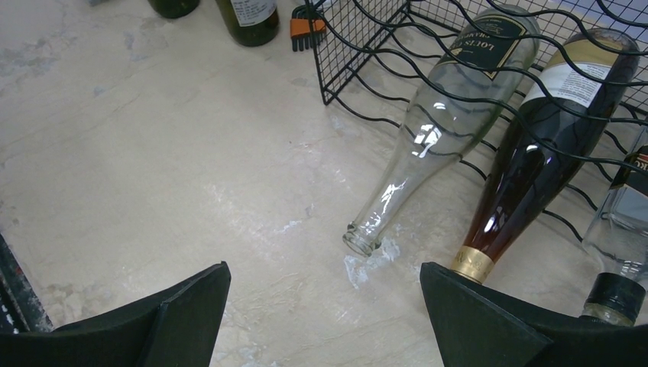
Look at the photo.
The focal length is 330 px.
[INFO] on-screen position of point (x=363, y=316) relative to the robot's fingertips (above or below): below
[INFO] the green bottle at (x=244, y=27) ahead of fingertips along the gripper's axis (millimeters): 371
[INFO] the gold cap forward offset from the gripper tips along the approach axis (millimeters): 72
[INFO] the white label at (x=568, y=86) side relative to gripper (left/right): right
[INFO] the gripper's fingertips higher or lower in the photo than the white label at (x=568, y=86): lower
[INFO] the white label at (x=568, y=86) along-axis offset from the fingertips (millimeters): 197
